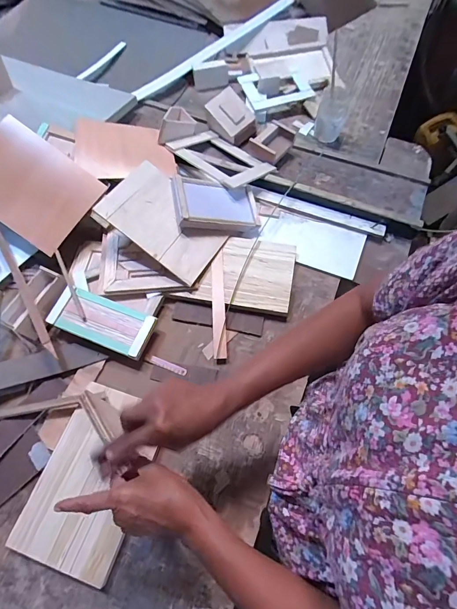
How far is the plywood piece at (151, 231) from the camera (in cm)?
63.8
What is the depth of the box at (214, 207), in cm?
67.5
